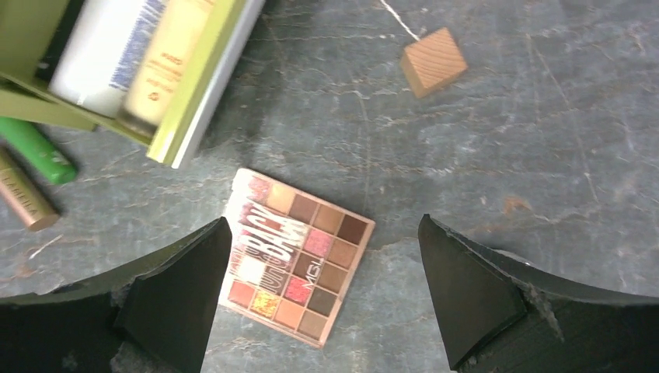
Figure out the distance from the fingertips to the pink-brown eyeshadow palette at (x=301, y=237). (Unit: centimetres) 9.8
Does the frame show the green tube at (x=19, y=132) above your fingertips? yes
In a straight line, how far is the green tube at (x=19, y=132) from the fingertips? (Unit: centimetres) 26.1
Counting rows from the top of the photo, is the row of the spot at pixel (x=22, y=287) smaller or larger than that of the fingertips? larger
